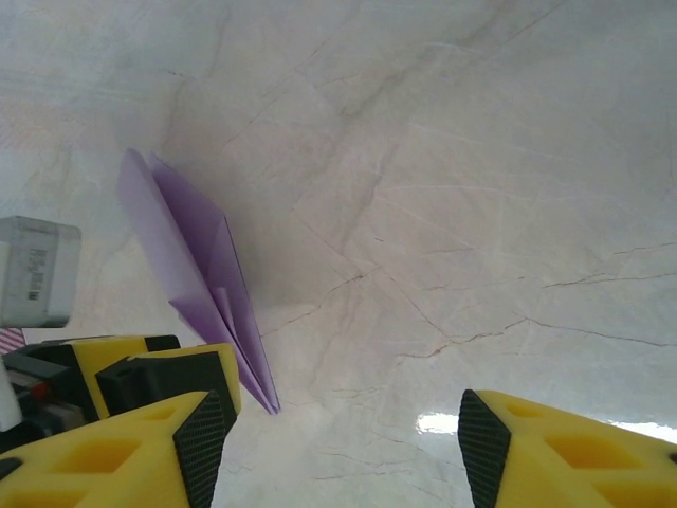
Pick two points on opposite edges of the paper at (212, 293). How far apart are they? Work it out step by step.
True span ≈ 21.2 cm
Opposite edges: (150, 162), (269, 412)
Span in pixels = √((269 − 150)² + (412 − 162)²) = 277 px
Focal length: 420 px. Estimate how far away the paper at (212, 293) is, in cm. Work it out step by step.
Depth = focal length × true span ÷ span in pixels = 420 × 21.2 ÷ 277 = 32.1 cm
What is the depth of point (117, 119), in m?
0.345
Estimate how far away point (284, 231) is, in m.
0.250
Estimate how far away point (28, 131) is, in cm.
47.1
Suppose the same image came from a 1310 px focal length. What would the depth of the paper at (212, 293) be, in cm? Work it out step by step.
Depth = focal length × true span ÷ span in pixels = 1310 × 21.2 ÷ 277 = 100.3 cm
